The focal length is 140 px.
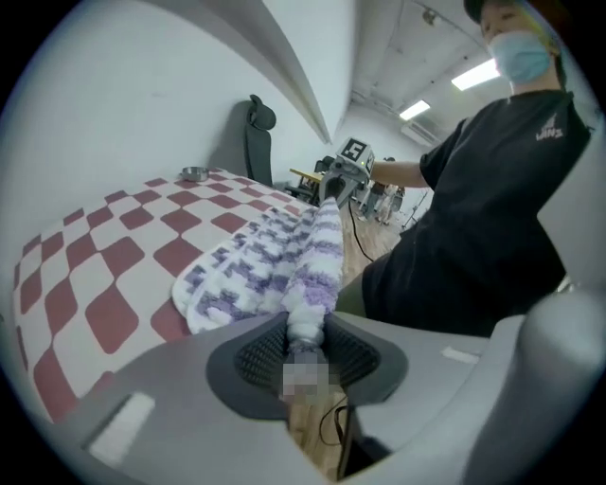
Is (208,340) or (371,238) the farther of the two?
(371,238)

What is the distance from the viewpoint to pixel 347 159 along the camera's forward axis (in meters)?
0.315

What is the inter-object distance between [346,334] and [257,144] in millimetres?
900

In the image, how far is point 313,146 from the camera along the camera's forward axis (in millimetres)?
2379

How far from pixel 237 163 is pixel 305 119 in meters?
1.294

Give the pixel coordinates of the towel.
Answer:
[275,260]

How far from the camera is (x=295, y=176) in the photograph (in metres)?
2.214

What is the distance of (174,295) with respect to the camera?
0.146 metres

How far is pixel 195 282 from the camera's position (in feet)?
0.558

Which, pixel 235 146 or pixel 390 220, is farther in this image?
pixel 390 220

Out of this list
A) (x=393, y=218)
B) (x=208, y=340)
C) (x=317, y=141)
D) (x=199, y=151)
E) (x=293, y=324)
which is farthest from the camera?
(x=393, y=218)

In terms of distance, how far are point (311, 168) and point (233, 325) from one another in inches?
133.14

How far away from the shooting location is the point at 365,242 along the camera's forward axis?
2435 mm

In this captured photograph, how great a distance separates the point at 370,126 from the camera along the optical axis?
332.7 cm

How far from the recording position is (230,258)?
0.722 feet

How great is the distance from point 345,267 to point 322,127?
2420 millimetres

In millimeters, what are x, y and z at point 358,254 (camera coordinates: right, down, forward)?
(840, 174, 2021)

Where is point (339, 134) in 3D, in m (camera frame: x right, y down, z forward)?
(1.145, -3.284, 3.627)
